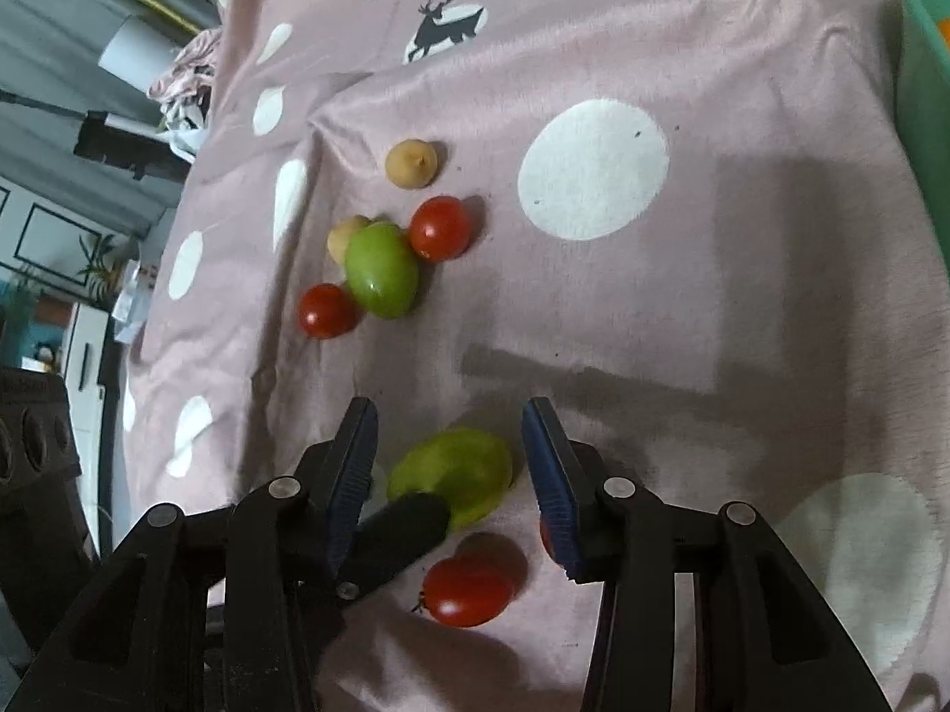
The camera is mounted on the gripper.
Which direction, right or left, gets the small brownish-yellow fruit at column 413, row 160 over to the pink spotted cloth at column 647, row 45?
right
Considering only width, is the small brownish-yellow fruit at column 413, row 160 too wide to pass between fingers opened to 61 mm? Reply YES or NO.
NO
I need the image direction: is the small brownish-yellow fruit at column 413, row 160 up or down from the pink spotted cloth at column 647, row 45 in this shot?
down
